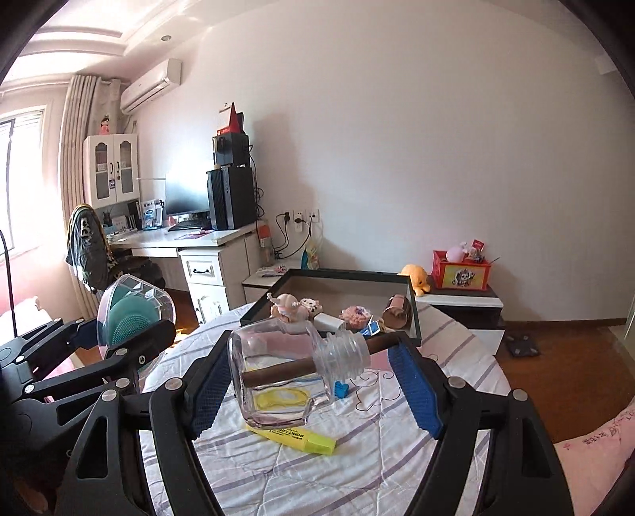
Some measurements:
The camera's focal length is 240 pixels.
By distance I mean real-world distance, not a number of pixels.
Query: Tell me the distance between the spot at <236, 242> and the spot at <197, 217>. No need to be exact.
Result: ~0.64 metres
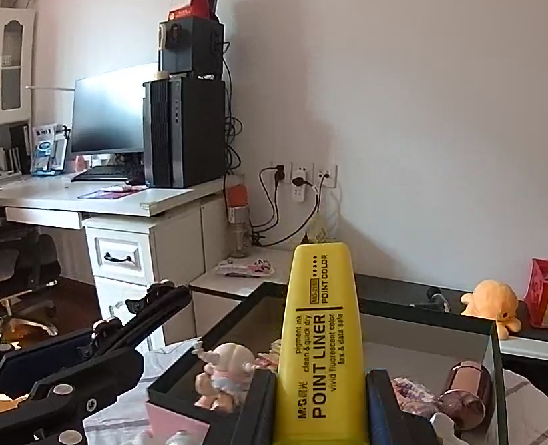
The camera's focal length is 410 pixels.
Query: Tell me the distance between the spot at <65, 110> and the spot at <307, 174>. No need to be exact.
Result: ~1.44 metres
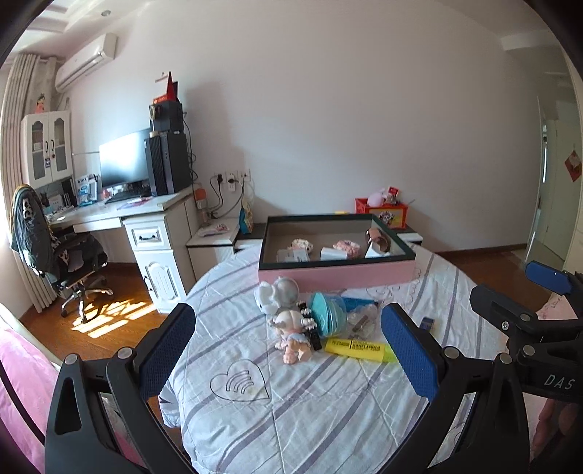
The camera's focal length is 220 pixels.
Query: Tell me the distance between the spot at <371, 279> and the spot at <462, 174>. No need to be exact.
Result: ~1.87 metres
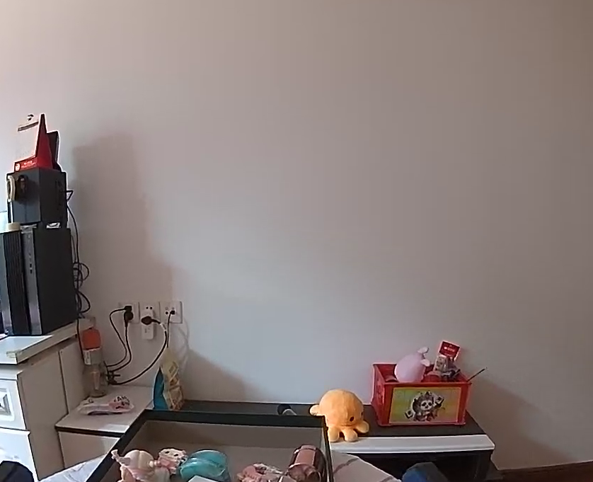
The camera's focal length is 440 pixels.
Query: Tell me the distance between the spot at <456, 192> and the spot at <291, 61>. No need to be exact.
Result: ~0.79 metres
